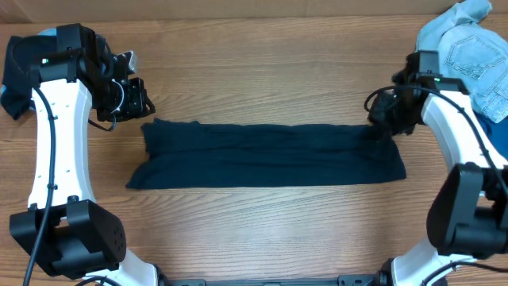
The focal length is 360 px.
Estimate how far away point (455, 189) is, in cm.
45.5
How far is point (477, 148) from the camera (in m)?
0.49
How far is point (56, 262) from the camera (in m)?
0.45
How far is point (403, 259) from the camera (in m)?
0.65
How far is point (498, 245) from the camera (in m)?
0.47
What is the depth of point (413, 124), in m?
0.80
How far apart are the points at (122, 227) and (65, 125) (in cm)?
16.0
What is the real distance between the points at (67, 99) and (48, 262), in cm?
20.7
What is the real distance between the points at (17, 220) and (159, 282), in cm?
34.7
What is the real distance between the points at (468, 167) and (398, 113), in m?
0.30
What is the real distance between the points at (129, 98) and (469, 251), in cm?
59.0
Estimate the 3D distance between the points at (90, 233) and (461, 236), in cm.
46.2
